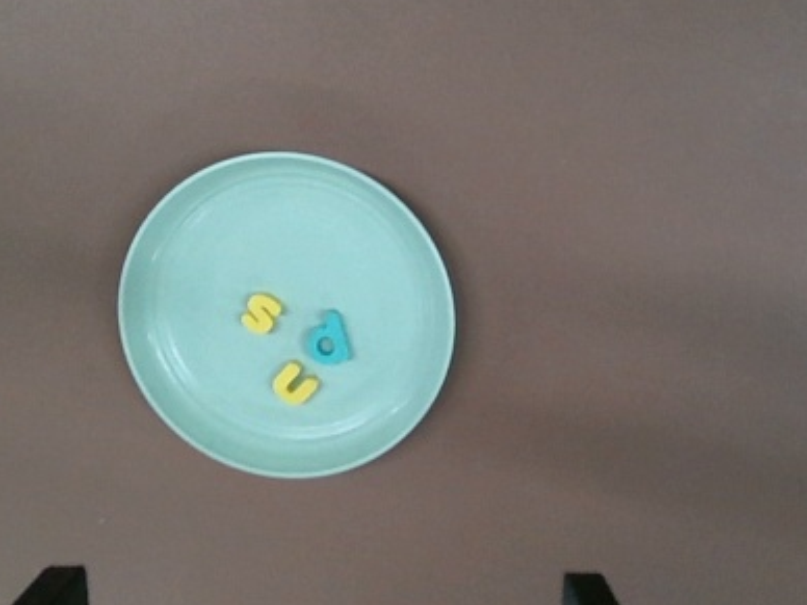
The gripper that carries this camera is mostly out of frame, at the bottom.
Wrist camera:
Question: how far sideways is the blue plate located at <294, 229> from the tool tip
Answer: Left: 4.0 cm

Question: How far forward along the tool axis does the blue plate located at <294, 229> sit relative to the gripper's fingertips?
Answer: Approx. 32.4 cm

